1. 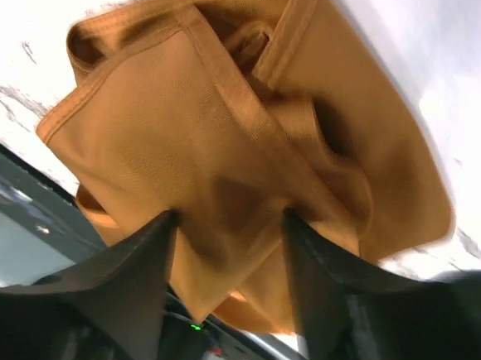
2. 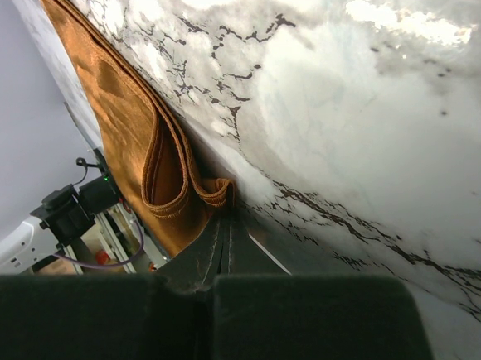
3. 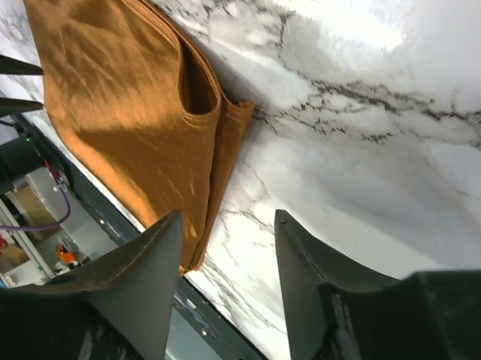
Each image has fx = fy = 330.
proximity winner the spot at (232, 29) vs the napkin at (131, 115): the spot at (232, 29)
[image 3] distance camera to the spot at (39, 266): 212.8 centimetres
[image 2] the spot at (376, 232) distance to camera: 7.5 centimetres
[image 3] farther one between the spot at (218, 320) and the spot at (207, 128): the spot at (218, 320)
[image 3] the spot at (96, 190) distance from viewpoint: 46.9 centimetres
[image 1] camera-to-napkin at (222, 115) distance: 11.1 centimetres
